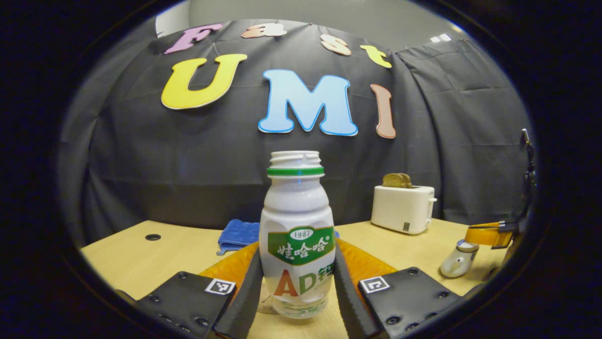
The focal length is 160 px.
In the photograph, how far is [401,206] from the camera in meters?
0.442

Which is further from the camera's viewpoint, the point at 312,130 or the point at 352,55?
the point at 352,55

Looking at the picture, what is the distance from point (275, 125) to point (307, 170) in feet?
1.478

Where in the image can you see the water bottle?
(296, 238)

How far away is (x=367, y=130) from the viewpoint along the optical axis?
0.621 metres

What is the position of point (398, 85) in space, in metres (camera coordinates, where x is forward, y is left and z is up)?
(0.746, -0.620, 0.599)

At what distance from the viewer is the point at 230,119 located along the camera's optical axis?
0.473 m

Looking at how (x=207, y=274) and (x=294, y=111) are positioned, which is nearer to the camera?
(x=207, y=274)

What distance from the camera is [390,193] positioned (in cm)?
49.1

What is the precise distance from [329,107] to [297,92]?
0.135 meters

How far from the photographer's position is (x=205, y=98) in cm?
43.5

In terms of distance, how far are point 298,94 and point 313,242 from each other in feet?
1.862

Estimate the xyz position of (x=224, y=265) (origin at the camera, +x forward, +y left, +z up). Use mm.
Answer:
(85, 53, -77)

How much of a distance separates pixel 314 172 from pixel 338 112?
1.809 ft

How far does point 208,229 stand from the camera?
467 millimetres

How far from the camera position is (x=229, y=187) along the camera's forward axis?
475mm

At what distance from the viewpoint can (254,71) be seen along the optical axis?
0.496 m

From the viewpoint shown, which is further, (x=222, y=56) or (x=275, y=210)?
(x=222, y=56)
